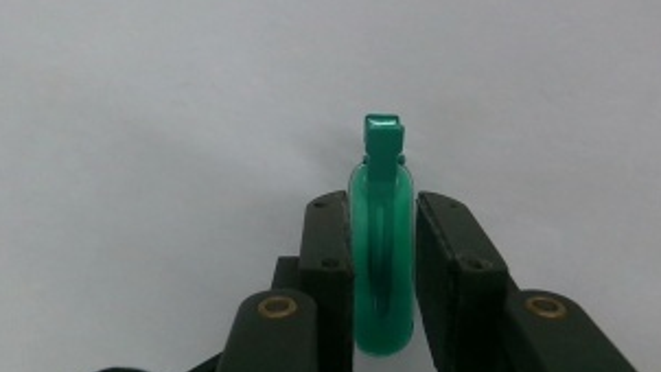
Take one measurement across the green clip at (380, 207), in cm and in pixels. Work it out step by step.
Physical size ≈ 4.9 cm
Edges: (379, 114), (384, 355)
Apparent size = √((384 - 379)² + (355 - 114)²) = 241 px
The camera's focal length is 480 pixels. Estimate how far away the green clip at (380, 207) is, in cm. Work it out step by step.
Depth = focal length · physical size / apparent size = 480 · 4.9 / 241 = 9.8 cm
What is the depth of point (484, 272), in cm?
7.4
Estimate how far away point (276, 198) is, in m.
0.131
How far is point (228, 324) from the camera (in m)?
0.133
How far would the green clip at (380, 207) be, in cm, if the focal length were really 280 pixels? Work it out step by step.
Depth = focal length · physical size / apparent size = 280 · 4.9 / 241 = 5.7 cm
